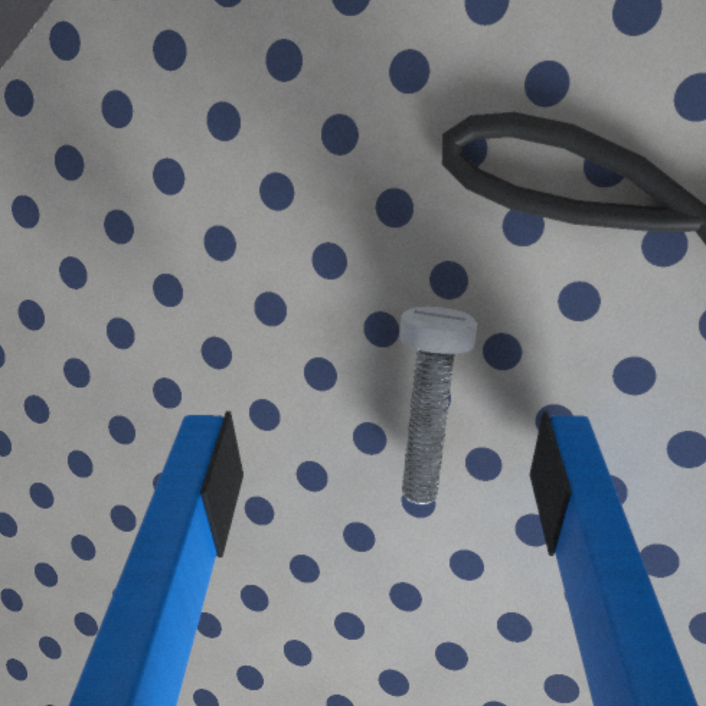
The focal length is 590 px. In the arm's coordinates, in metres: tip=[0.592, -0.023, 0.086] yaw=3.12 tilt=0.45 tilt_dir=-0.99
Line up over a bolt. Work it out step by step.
Bolt: pixel (431, 392)
Spot straight below the gripper: (406, 412)
Error right in the image ≈ 0.010 m
Error up in the image ≈ 0.012 m
Image right, in the arm's axes = (cos(yaw), sin(yaw)) = (cos(3.12), sin(3.12)) = (-1.000, 0.022)
Image up, in the arm's axes = (-sin(yaw), cos(yaw)) = (-0.022, -1.000)
Move = error right · image right + error up · image up = 0.010 · (-1.000, 0.022) + 0.012 · (-0.022, -1.000) = (-0.010, -0.012) m
Target = tip + move = (0.592, -0.023) + (-0.010, -0.012) = (0.582, -0.035) m
Distance to move = √((-0.010)² + (-0.012)²) = 0.016 m
Lined up before the move (within 0.02 m)? 0.016 < 0.02, so yes
